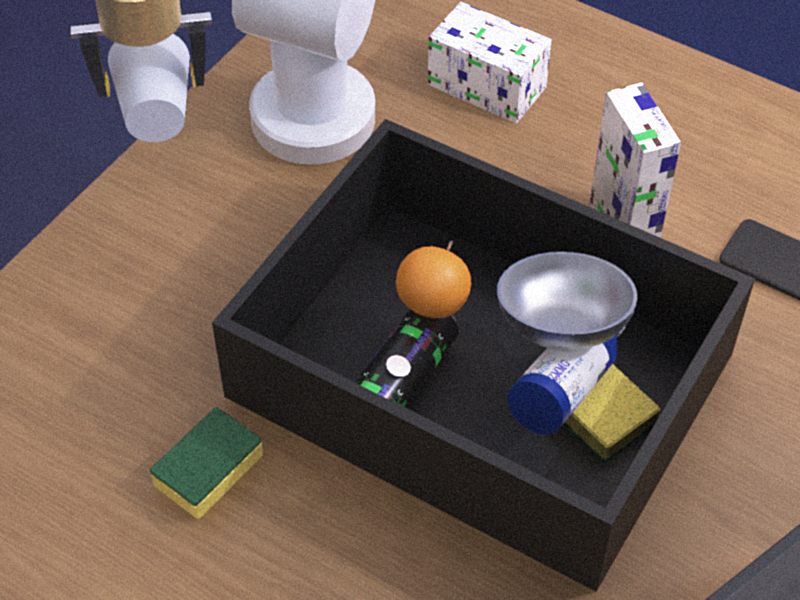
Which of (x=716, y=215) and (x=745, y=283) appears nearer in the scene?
(x=745, y=283)

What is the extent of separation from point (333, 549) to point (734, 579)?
57.8 centimetres

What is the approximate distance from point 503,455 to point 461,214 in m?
0.270

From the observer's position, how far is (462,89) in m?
1.662

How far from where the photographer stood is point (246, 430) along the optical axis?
136.9cm

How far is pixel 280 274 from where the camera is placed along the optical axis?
4.571 ft

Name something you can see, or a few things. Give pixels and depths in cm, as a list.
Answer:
- box (488, 62): 160.7 cm
- sponge (206, 462): 134.8 cm

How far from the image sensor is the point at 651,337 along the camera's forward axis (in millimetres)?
1467

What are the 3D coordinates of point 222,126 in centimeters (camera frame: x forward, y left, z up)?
(164.9, 19.8, 19.4)

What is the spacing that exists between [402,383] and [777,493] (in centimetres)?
36.0

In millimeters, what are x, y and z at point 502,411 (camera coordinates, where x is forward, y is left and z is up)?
(1413, -98, -107)

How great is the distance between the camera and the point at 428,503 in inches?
53.31

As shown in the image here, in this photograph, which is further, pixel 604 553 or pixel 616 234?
pixel 616 234

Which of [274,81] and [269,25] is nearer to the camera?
[269,25]

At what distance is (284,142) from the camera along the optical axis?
1.591 meters

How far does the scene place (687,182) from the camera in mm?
1598

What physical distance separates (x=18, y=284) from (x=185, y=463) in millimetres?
304

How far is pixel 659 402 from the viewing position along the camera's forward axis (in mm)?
1419
